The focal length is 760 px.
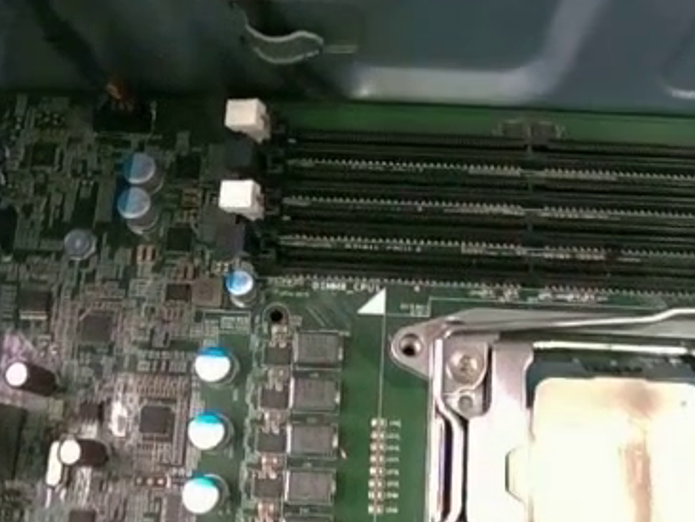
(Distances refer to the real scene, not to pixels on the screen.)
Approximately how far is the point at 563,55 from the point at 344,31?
0.05m

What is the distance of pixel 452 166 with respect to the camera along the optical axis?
18.8cm

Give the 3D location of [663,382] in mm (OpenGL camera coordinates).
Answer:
(71, -27, -167)

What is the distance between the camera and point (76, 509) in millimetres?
167

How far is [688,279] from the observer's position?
177 mm

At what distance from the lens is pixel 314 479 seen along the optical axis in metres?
0.16

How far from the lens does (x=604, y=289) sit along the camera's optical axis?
17.7 centimetres

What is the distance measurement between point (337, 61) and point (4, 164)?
0.286 feet

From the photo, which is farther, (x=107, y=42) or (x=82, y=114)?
(x=82, y=114)

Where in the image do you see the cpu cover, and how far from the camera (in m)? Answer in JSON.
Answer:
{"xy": [473, 424], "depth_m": 0.165}

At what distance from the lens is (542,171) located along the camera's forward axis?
0.19 m

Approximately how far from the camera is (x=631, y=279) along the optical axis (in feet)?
0.58

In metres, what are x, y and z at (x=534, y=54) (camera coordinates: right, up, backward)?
(0.044, 0.048, -0.179)

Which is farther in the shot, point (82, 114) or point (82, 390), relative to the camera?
point (82, 114)

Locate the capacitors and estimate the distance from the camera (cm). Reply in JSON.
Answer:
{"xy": [207, 433], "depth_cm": 16.3}

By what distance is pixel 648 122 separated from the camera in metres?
0.19

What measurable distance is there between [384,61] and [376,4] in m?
0.02

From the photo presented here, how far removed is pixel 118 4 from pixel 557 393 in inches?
4.96
